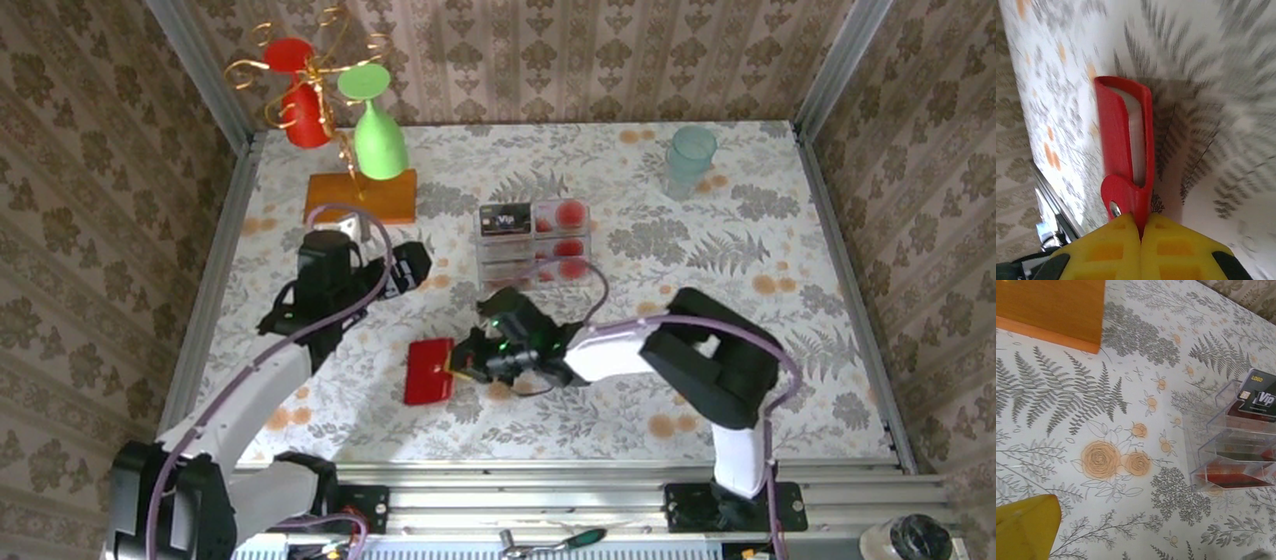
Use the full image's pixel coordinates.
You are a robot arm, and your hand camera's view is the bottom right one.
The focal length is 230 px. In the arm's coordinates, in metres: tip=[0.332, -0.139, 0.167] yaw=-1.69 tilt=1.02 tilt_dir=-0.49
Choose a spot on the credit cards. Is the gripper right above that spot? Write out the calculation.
Credit cards: at (1268, 396)
Where the gripper would land: (1090, 520)
Offset right in the image: about 0.159 m
Offset up in the image: about 0.128 m
Image right, in the arm's axes = (cos(yaw), sin(yaw)) = (cos(-1.69), sin(-1.69)) = (-0.119, -0.993)
Image up, in the arm's axes = (-sin(yaw), cos(yaw)) = (0.993, -0.119)
Move = offset right * image right + offset up * image up = 0.159 * (-0.119, -0.993) + 0.128 * (0.993, -0.119) = (0.108, -0.173) m
Target = tip + move = (0.332, -0.139) + (0.108, -0.173) = (0.440, -0.312) m
Length of the move = sqrt(0.108^2 + (-0.173)^2) = 0.204 m
Lined up (within 0.02 m)? 0.204 >= 0.02, so no
